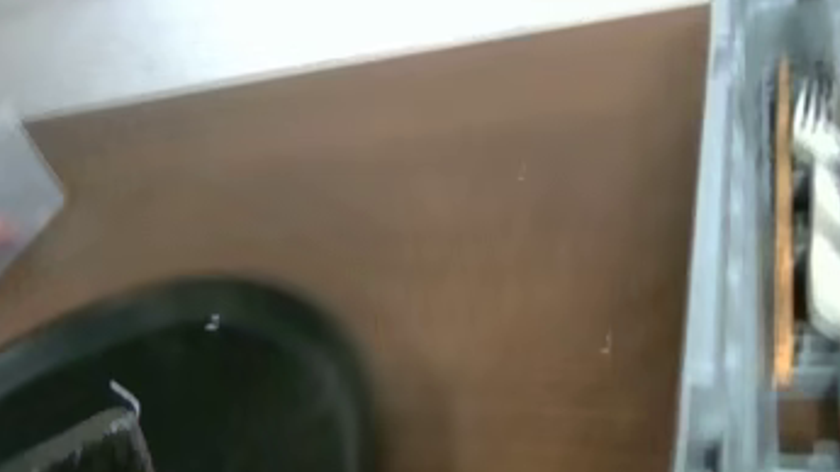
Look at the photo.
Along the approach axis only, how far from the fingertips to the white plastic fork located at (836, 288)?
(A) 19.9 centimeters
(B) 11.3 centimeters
(A) 19.9 centimeters
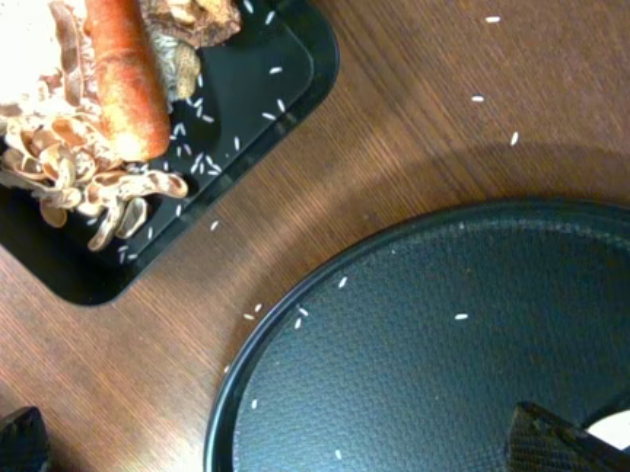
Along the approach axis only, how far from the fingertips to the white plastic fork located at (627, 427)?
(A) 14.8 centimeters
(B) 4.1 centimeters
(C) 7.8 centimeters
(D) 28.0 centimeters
(A) 14.8 centimeters
